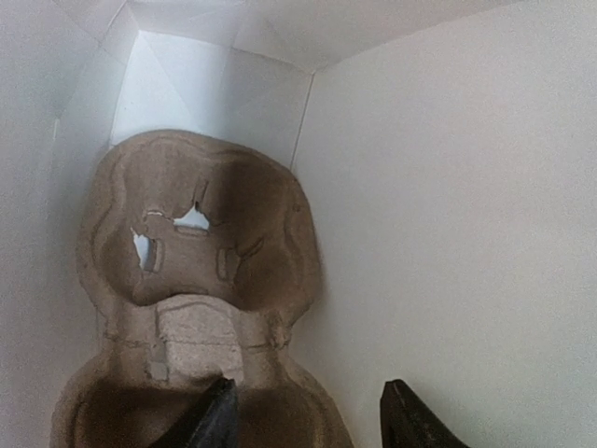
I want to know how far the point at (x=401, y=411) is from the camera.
3.0 inches
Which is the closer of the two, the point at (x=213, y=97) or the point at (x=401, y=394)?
the point at (x=401, y=394)
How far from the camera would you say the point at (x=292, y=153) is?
7.3 inches
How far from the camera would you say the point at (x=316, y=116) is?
6.6 inches
